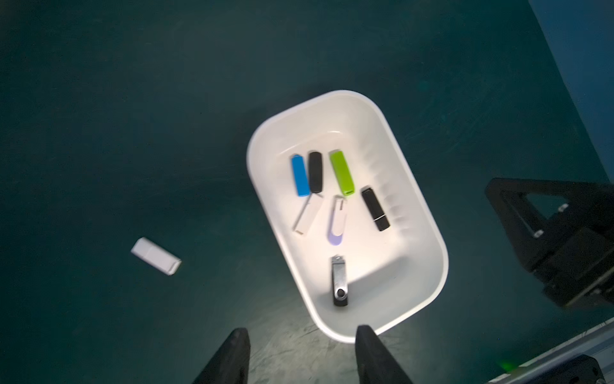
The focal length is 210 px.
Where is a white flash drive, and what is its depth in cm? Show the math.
Position in the image: (314, 202)
Endpoints: (299, 233), (318, 194)
Size in the image = sqrt((318 - 299)^2 + (233 - 194)^2) = 43 px
Actual size ≈ 5.4 cm
Depth = focal length * actual size / size in the image = 210 * 5.4 / 43 = 26.4 cm
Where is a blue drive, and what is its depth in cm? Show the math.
Position in the image: (301, 181)
Endpoints: (296, 155), (304, 195)
Size in the image = sqrt((304 - 296)^2 + (195 - 155)^2) = 41 px
Actual size ≈ 5.2 cm
Depth = focal length * actual size / size in the image = 210 * 5.2 / 41 = 26.6 cm
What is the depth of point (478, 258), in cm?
30.4
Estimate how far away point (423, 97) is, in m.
0.319
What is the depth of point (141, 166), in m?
0.279
